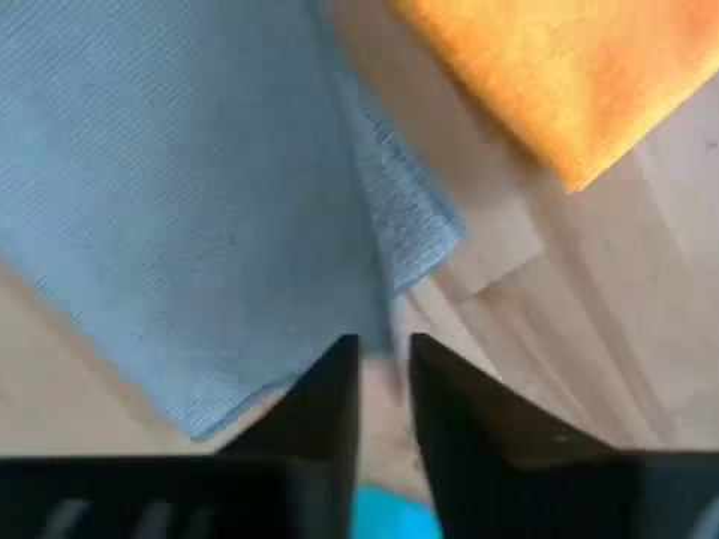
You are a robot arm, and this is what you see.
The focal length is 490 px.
tcp to the orange towel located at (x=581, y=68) along the approach axis, how far Answer: Approximately 7.1 cm
Whether the orange towel is to the gripper's right. Yes or no? Answer: Yes
